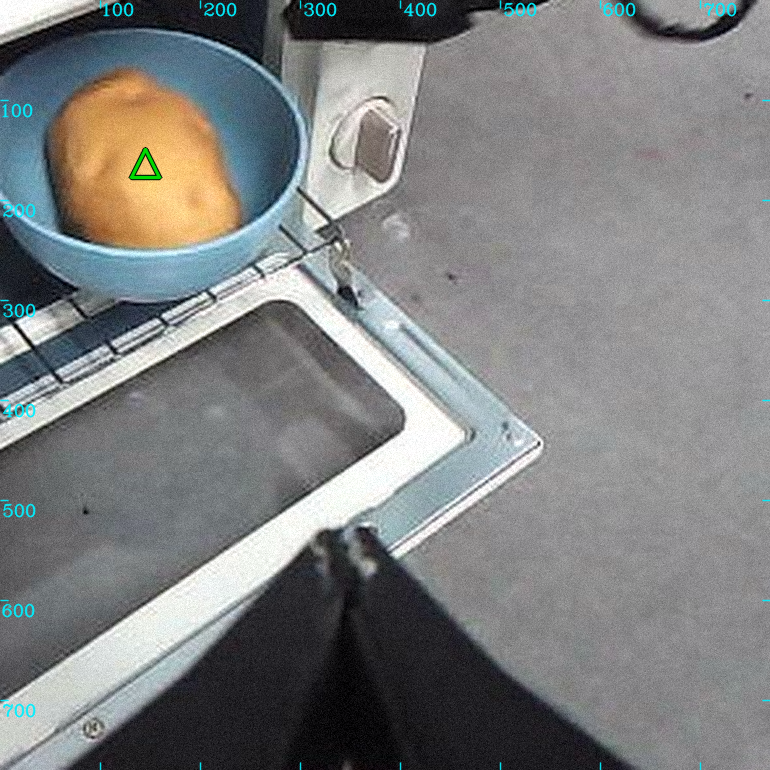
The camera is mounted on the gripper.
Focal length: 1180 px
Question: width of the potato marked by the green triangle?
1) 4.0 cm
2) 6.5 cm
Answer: 2) 6.5 cm

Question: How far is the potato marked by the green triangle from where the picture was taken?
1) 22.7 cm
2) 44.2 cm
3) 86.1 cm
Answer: 2) 44.2 cm

